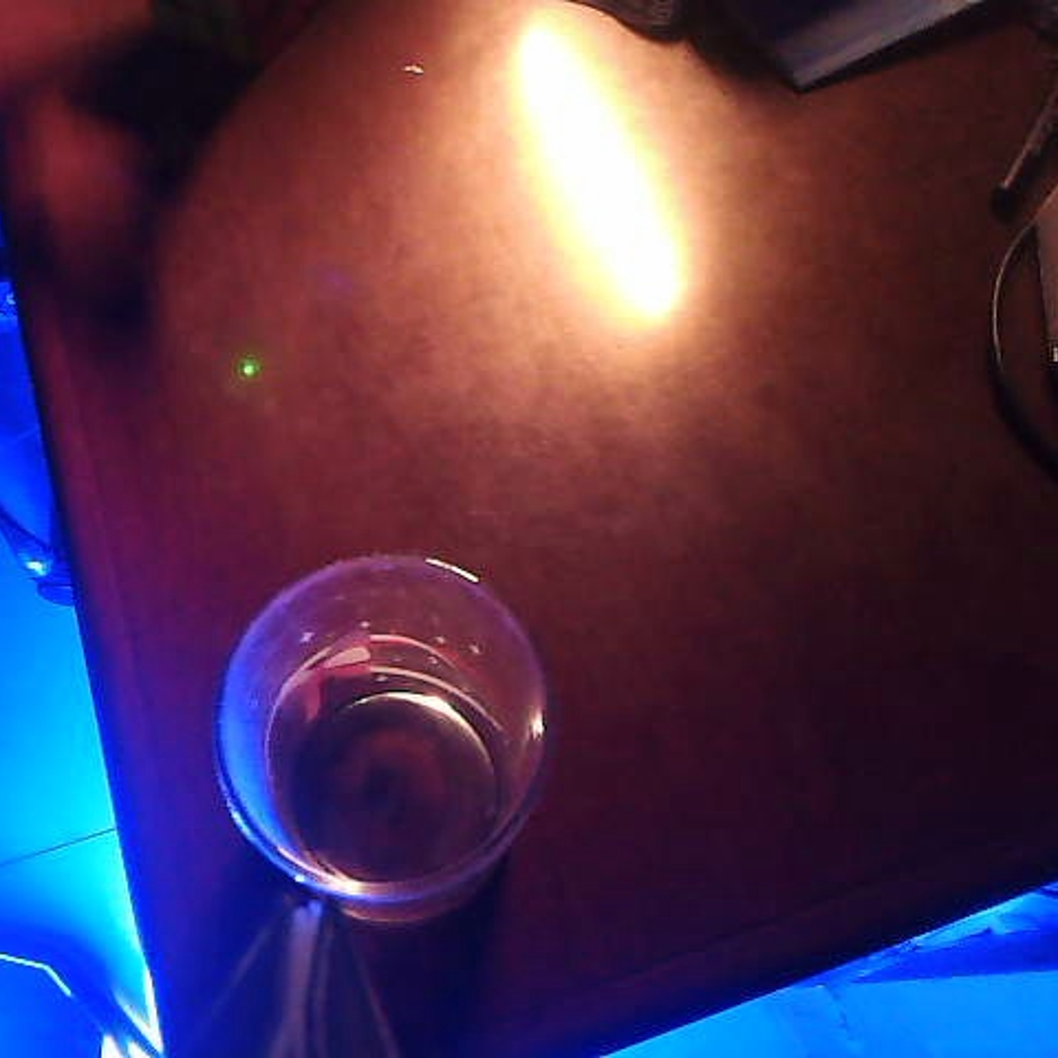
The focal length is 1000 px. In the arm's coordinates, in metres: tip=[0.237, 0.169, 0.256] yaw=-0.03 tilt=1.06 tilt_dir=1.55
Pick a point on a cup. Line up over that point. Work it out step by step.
Cup: pixel (384, 710)
Where the gripper would land: (379, 1031)
Gap right in the image ≈ -0.002 m
Gap up in the image ≈ 0.091 m
Image right, in the arm's axes = (cos(yaw), sin(yaw)) = (cos(-0.03), sin(-0.03)) = (1.000, -0.030)
Image up, in the arm's axes = (-sin(yaw), cos(yaw)) = (0.030, 1.000)
Move = gap right · image right + gap up · image up = -0.002 · (1.000, -0.030) + 0.091 · (0.030, 1.000) = (0.001, 0.091) m
Goal = tip + move = (0.237, 0.169) + (0.001, 0.091) = (0.238, 0.260) m
Length of the move = √(0.001² + 0.091²) = 0.091 m
Lined up to begin with (within 0.02 m)? 0.091 ≥ 0.02, so no
